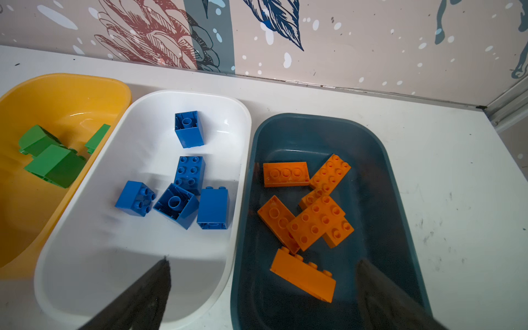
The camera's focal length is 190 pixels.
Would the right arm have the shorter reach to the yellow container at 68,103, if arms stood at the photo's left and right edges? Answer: No
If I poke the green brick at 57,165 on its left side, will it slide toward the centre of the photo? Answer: Yes
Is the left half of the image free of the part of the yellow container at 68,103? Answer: No
